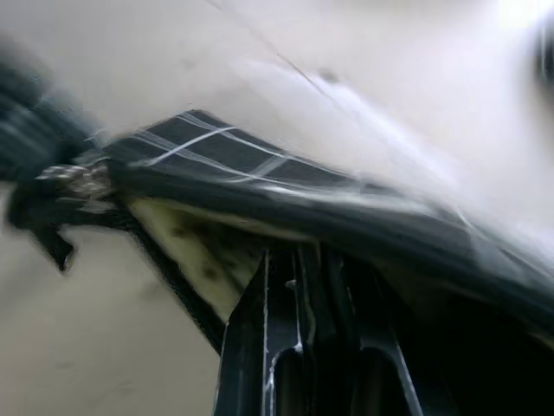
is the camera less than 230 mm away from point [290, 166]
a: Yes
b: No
a: Yes

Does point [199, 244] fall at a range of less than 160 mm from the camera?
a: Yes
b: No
a: Yes

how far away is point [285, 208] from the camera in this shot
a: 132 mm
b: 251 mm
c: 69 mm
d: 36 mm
c: 69 mm

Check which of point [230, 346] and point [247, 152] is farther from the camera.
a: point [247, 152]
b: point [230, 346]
a: point [247, 152]

